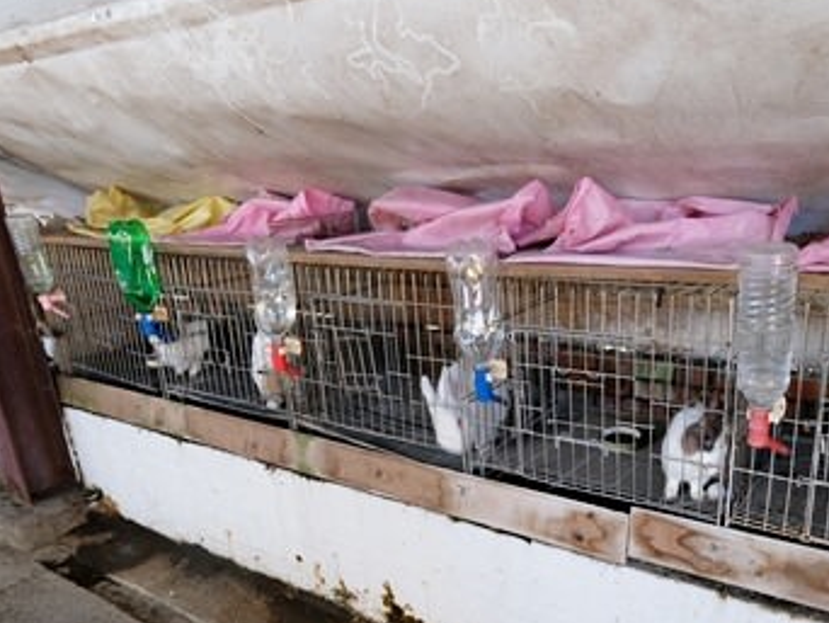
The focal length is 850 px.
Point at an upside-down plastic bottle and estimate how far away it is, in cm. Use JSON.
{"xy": [767, 338], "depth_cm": 98.4}
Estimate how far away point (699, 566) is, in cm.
111.9
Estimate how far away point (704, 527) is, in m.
1.105
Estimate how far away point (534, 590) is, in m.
1.286
